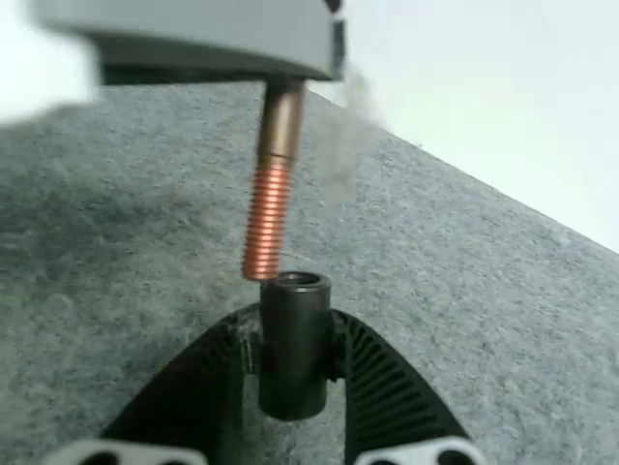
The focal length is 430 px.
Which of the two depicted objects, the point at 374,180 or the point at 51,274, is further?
the point at 374,180

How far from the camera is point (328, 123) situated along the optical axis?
1.380 feet

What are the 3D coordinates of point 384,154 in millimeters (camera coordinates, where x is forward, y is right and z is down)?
(403, 58, -72)

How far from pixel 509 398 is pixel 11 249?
0.840ft

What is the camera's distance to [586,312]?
303 millimetres

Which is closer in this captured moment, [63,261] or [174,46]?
[174,46]

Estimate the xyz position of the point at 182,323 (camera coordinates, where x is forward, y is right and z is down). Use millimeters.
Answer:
(204, -65, 42)

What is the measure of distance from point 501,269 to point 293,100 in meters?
0.25

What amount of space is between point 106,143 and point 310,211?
0.472 ft

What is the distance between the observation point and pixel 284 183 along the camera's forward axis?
0.11 meters

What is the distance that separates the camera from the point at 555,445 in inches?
8.32

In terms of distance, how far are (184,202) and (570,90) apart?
0.32 meters

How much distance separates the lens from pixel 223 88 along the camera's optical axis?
419 mm

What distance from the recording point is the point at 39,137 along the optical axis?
0.914 ft

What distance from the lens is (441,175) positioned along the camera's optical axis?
0.40 meters

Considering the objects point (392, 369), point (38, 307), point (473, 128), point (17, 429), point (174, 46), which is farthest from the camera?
point (473, 128)

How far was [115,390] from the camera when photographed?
17.2 cm

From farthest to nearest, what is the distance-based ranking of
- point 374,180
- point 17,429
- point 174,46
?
1. point 374,180
2. point 17,429
3. point 174,46

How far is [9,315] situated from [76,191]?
0.09m

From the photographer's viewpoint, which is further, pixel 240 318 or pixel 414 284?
pixel 414 284

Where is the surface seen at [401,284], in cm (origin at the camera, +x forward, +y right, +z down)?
(27.1, 5.0, 3.2)

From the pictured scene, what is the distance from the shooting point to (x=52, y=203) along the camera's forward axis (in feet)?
0.78

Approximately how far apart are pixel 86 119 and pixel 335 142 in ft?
0.65
